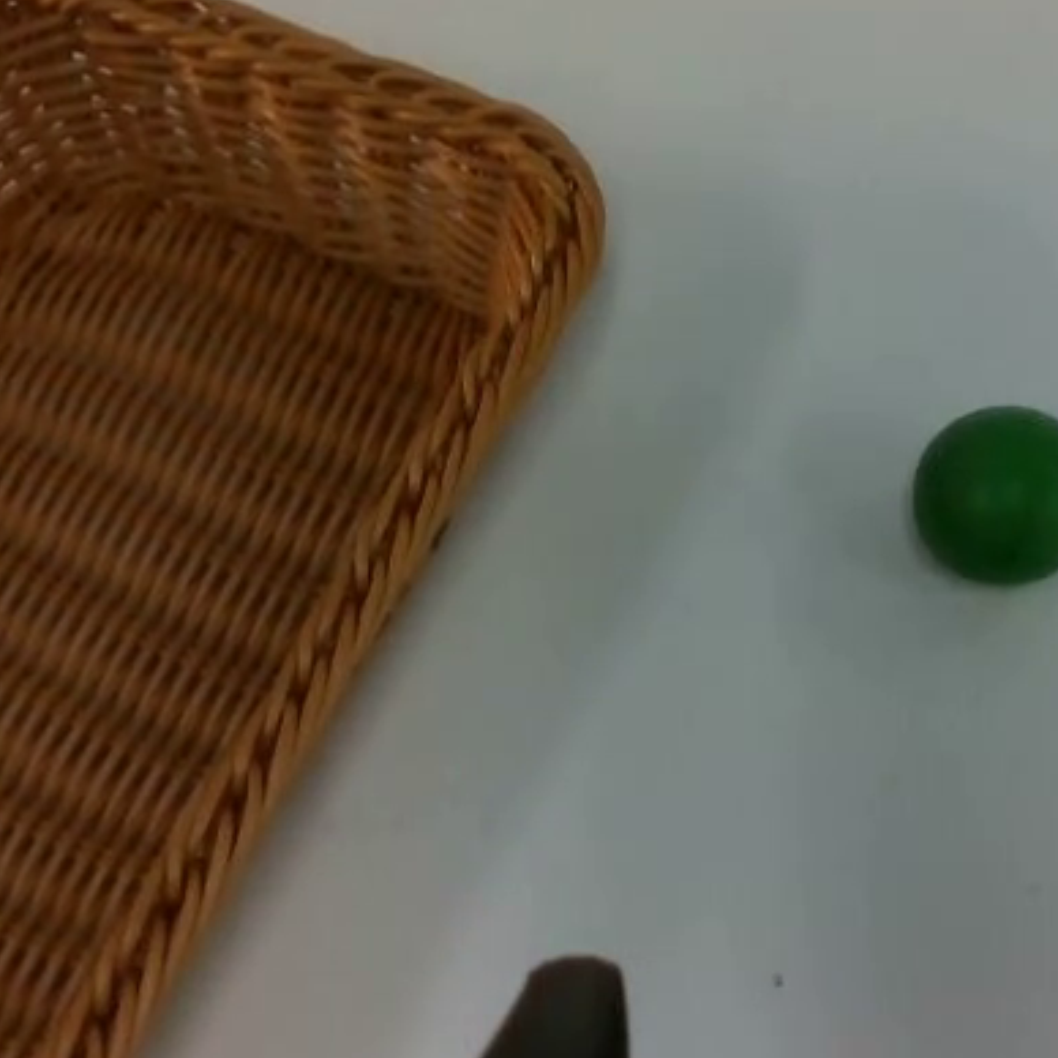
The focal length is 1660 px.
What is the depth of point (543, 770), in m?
0.395
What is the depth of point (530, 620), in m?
0.410
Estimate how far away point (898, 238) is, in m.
0.448
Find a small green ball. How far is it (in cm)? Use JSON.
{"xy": [1007, 494], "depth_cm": 38.2}
